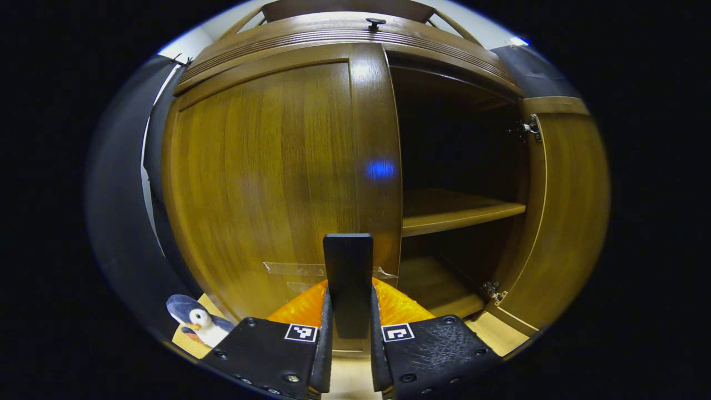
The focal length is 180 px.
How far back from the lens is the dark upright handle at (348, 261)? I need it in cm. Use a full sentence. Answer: In this image, the depth of the dark upright handle at (348, 261) is roughly 10.5 centimetres.
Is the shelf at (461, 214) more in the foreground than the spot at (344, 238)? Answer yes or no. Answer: no
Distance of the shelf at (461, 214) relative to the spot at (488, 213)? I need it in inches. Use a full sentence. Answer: Between the spot at (488, 213) and the shelf at (461, 214), the distance is 1.6 inches.
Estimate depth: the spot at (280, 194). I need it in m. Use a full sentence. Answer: The estimated depth of the spot at (280, 194) from the camera is 0.129 metres.
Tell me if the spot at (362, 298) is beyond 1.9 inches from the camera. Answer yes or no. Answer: yes
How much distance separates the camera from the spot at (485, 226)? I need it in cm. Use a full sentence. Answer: The distance between the lens and the spot at (485, 226) is 31.8 centimetres.
